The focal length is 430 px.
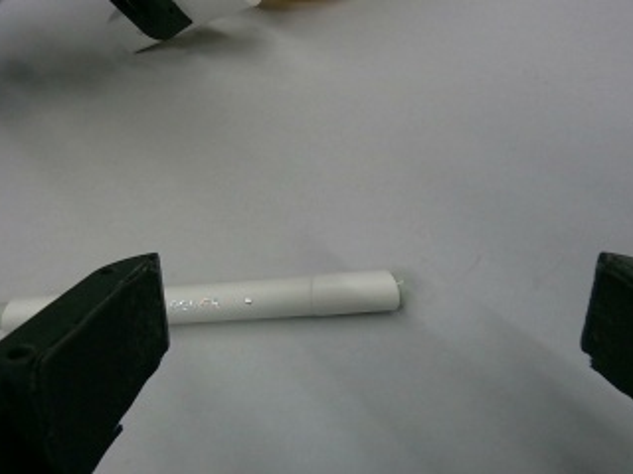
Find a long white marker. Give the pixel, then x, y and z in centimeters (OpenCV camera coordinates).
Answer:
[242,299], at (-2.4, 2.0, 13.8)

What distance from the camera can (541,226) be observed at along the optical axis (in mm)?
138

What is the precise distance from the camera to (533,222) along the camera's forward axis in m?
0.139

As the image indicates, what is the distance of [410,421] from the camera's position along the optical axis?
118 millimetres

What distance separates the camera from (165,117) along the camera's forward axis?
211mm

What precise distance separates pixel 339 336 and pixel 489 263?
2.10 inches

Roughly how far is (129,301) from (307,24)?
19.4 cm

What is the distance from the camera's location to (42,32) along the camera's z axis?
28.4 cm

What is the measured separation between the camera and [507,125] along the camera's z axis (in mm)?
162

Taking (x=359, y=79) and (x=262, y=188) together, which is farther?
(x=359, y=79)

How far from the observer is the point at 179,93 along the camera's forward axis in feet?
0.716

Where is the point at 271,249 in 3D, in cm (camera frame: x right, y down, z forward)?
(-1.6, 0.5, 15.7)

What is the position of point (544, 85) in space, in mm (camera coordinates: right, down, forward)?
(92, -61, 168)

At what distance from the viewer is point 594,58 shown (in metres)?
0.170

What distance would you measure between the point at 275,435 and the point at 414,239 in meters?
0.076

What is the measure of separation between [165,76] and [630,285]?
22.6 centimetres

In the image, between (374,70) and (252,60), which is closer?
(374,70)
